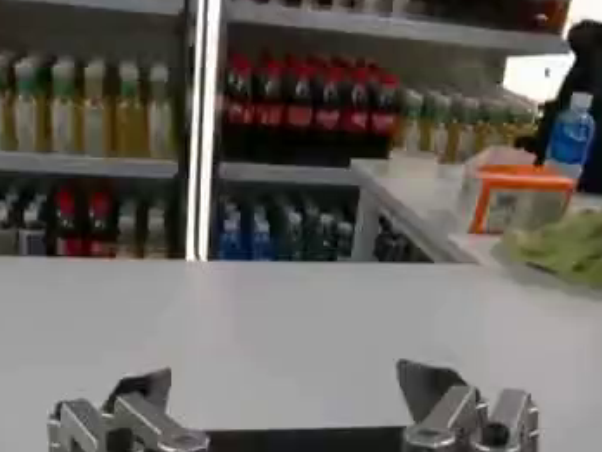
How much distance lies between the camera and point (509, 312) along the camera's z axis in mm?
613

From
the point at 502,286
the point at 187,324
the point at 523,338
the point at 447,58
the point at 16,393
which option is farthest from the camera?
the point at 447,58

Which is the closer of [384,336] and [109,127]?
[384,336]

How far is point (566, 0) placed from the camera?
1475 mm

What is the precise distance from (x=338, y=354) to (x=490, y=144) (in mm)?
1170

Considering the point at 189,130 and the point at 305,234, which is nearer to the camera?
the point at 189,130

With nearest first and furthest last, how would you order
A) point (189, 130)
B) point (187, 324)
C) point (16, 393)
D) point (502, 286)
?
1. point (16, 393)
2. point (187, 324)
3. point (502, 286)
4. point (189, 130)

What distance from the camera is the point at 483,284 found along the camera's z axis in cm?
67.8

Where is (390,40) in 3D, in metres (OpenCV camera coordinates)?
(0.254, -0.531, 1.694)

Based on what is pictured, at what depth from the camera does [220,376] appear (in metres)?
0.437

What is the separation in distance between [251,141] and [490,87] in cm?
76.7

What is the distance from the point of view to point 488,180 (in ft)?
2.769

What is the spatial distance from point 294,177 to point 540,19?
2.434ft

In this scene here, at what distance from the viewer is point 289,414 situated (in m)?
0.405

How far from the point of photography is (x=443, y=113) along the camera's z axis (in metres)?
1.464

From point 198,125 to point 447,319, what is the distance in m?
0.785

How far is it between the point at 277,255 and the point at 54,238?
21.59 inches

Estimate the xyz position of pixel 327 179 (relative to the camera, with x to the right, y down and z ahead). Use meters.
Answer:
(0.063, -0.113, 1.428)

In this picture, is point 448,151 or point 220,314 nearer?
point 220,314

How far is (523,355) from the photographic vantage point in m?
0.530

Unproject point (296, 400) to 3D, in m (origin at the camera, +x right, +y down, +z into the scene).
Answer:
(-0.004, 0.130, 0.421)

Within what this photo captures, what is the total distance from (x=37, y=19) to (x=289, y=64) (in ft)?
2.240

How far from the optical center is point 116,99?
1301 mm
